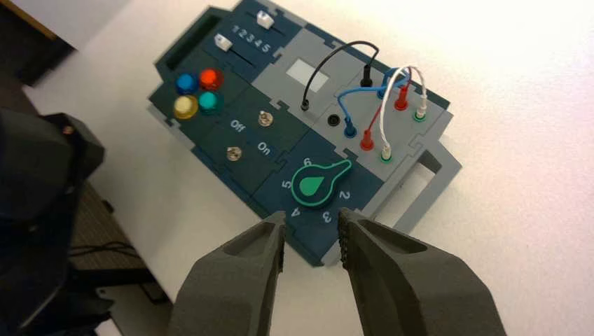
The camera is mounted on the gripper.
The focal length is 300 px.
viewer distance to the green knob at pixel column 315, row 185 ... 28.6 cm
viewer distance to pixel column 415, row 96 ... 31.3 cm
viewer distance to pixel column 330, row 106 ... 33.2 cm
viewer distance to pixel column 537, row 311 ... 29.5 cm
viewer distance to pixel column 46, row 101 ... 56.0 cm
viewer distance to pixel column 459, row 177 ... 35.3 cm
